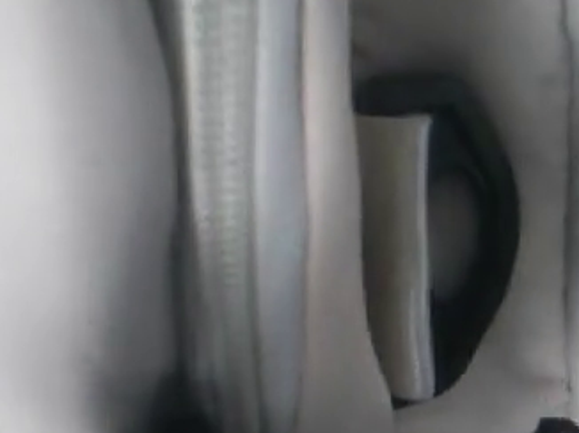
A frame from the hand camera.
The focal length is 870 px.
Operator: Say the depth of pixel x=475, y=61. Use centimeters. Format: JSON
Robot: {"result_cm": 15.1}
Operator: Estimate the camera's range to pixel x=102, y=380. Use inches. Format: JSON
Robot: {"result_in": 4.4}
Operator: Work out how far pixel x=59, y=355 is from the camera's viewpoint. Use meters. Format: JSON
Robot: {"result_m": 0.113}
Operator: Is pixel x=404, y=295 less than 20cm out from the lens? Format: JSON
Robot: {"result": true}
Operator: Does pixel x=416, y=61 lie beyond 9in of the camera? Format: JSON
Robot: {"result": false}
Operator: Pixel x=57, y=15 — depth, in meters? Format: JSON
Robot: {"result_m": 0.106}
